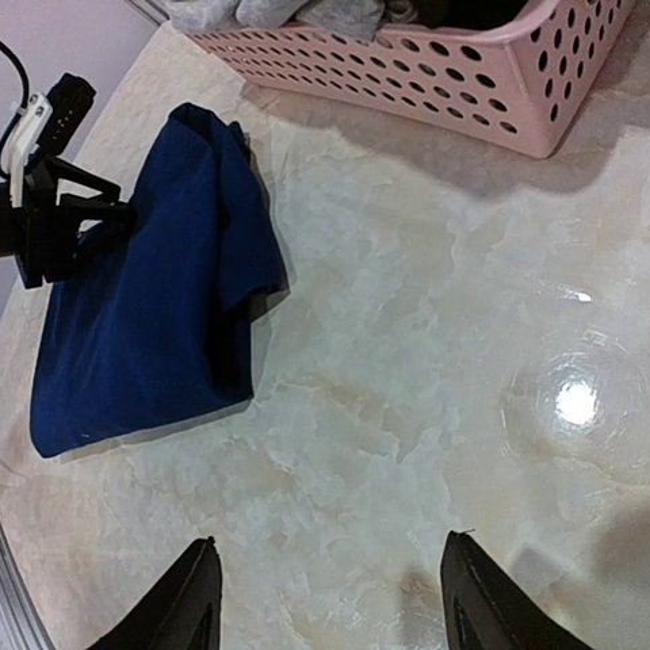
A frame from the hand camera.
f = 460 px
1. The basket at (508,87) is fixed. To meet it, should the navy cloth at (148,335) go farther from the camera or closer to the camera? Reply with one of those two words.
closer
2. State whether the basket at (508,87) lies to the right or left of the navy cloth at (148,335) as seen in the image.
right
3. Which way, up or down in the image, would the navy cloth at (148,335) have to slide to end up at the basket at (508,87)?
up
